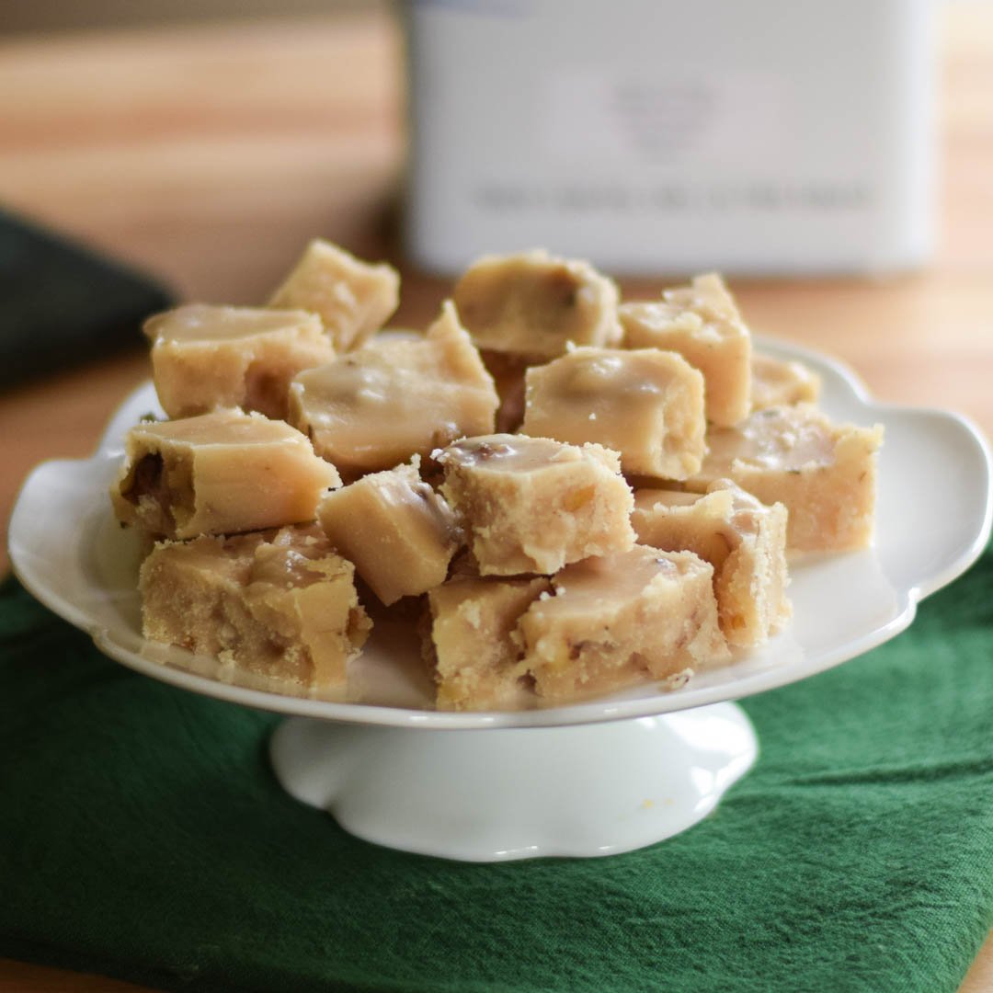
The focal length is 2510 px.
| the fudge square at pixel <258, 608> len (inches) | 1.6 |
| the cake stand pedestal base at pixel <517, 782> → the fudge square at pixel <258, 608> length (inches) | 2.9 |
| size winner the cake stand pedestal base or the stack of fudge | stack of fudge |
